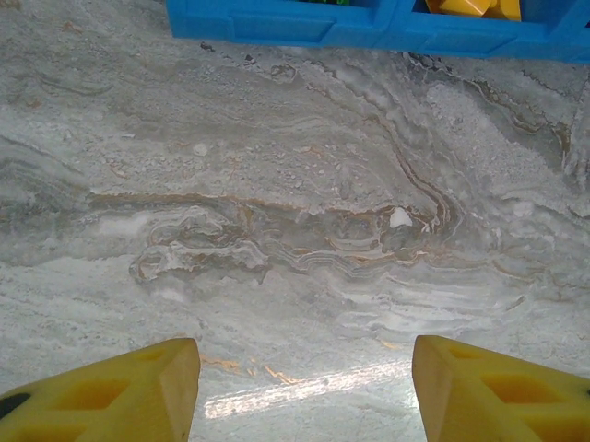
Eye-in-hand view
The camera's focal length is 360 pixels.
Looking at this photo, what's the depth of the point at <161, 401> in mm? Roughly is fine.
roughly 72 millimeters
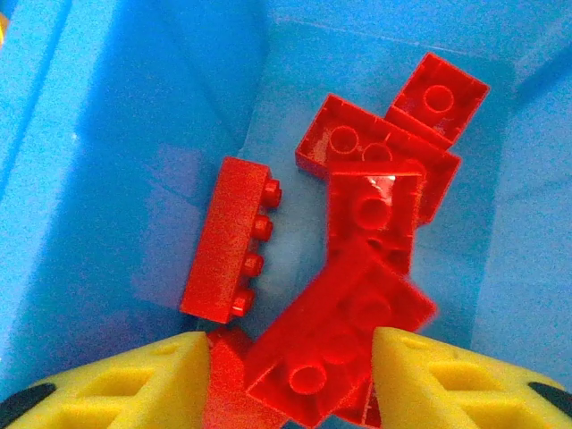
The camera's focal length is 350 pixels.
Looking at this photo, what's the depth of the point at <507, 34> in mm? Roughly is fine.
roughly 158 millimeters
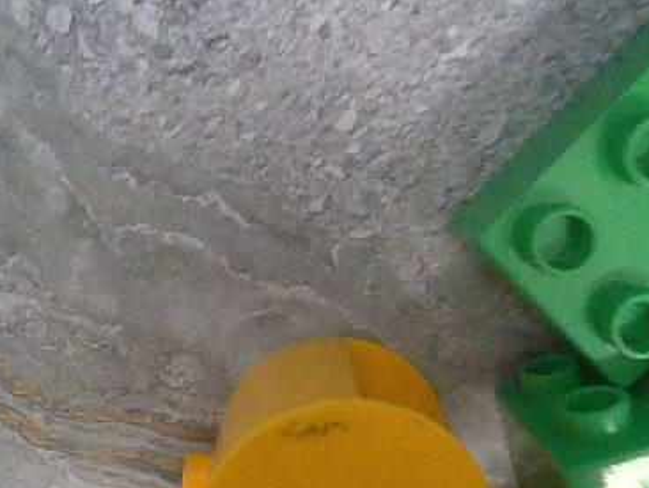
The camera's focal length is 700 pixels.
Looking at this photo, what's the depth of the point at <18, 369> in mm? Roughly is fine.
roughly 113 millimeters
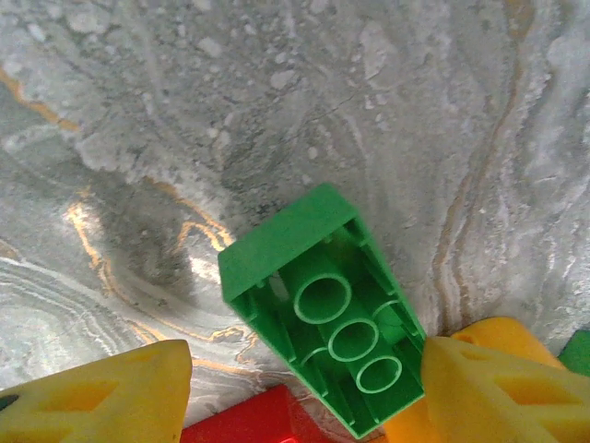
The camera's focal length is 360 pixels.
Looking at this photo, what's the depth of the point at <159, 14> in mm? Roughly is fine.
roughly 69 millimeters
